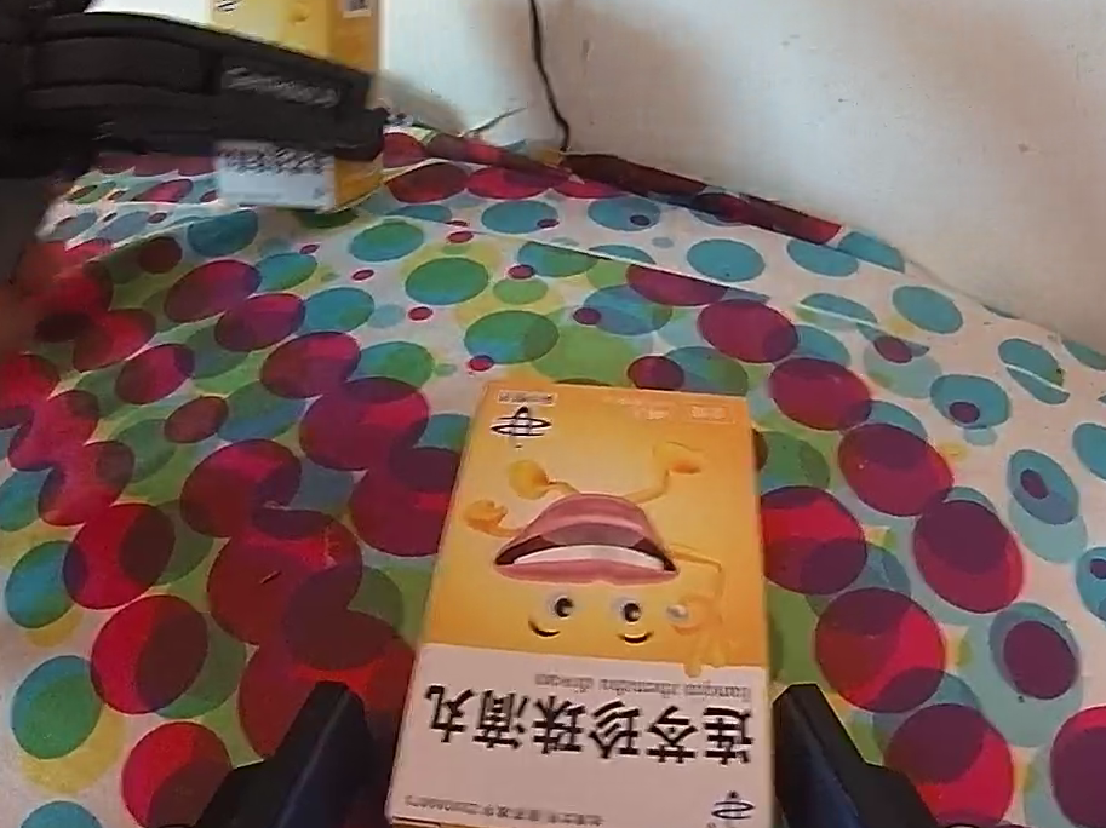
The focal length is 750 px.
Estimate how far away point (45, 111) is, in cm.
9.3
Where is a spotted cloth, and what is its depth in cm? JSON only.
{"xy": [1027, 575], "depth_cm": 14.6}
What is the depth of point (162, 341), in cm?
19.6
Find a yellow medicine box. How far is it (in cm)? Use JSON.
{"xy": [583, 728], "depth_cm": 9.8}
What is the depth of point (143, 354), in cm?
19.2
